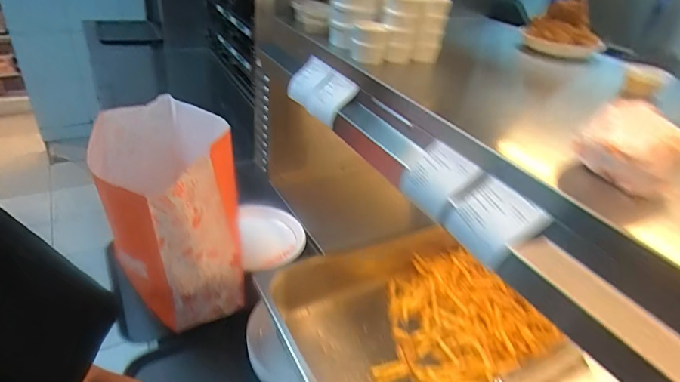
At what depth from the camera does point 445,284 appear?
0.80m

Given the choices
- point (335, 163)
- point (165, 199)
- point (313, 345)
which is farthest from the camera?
point (335, 163)

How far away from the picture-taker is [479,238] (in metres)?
0.47

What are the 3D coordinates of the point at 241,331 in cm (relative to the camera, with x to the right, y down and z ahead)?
(-16.3, 23.1, 70.4)

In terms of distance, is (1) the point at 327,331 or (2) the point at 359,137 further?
(1) the point at 327,331

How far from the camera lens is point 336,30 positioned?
745 millimetres

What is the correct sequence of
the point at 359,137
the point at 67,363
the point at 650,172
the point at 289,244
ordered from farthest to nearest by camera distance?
the point at 289,244, the point at 359,137, the point at 650,172, the point at 67,363

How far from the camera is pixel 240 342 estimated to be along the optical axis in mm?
691

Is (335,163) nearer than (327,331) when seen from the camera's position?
No

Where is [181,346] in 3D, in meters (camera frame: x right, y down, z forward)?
(-0.262, 0.258, 0.704)

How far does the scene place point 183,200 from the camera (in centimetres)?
58.7

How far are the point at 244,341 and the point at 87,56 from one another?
87.38 inches

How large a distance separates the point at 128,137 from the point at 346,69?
0.38 metres

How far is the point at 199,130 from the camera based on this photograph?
72.4 cm

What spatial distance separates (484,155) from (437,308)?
36.8 centimetres

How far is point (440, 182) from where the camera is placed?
0.53 m

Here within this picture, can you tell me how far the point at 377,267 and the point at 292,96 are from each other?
358 mm

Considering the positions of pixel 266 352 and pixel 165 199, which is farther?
pixel 266 352

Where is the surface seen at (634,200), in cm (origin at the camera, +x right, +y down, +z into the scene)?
(30.4, 1.0, 44.0)

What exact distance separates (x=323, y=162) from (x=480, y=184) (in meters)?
0.82

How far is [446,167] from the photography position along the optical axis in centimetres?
52.8

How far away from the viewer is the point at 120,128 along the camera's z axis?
2.322ft

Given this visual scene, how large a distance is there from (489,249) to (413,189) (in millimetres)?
134
